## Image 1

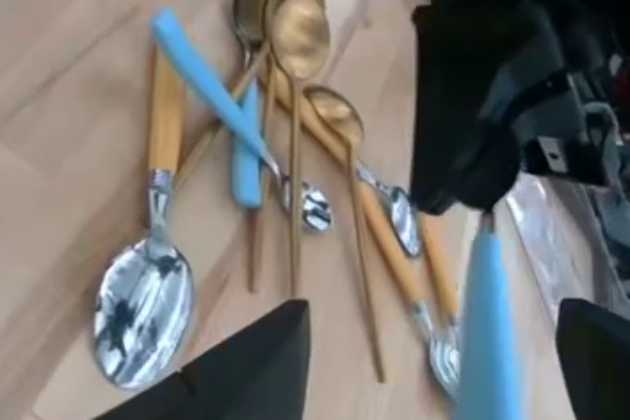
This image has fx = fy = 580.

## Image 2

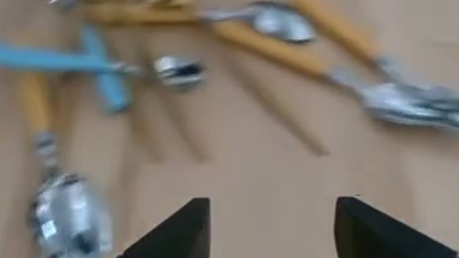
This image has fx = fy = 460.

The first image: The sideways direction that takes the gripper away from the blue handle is right.
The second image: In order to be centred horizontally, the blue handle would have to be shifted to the right.
